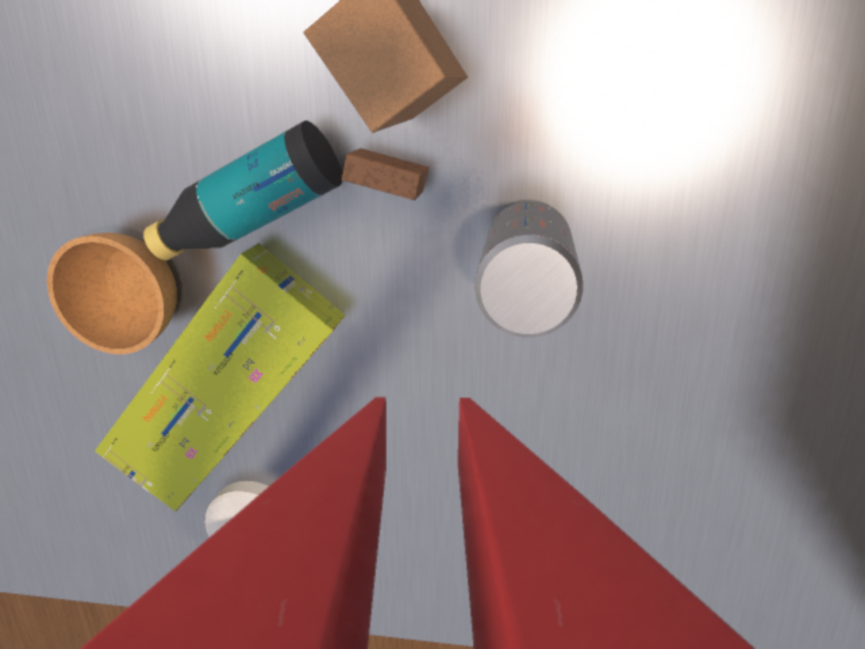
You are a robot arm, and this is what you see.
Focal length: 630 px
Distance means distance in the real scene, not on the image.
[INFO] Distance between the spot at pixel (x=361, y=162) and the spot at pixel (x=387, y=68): 12 cm
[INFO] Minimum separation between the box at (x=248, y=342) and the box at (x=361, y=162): 10 cm
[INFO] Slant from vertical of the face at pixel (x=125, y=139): 90 deg
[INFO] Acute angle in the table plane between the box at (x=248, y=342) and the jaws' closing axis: 50 deg
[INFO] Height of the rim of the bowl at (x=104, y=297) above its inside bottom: 4 cm
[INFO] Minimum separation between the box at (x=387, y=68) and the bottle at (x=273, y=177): 6 cm
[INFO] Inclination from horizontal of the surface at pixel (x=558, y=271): 0 deg
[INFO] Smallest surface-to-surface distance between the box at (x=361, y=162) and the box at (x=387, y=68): 3 cm
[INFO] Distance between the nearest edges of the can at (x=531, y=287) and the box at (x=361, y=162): 6 cm
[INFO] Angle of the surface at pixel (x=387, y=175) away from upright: 90 deg
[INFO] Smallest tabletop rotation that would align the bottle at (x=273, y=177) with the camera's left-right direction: 27 deg
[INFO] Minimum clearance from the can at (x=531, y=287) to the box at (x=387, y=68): 9 cm
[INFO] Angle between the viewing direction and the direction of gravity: 23 deg
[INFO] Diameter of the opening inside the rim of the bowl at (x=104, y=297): 9 cm
